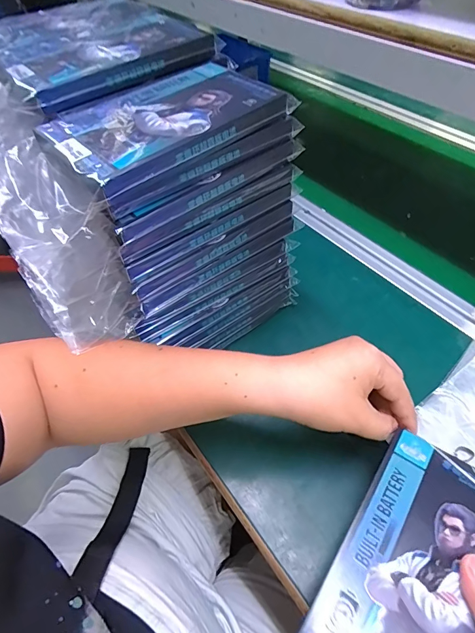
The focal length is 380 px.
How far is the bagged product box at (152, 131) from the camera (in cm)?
28.1
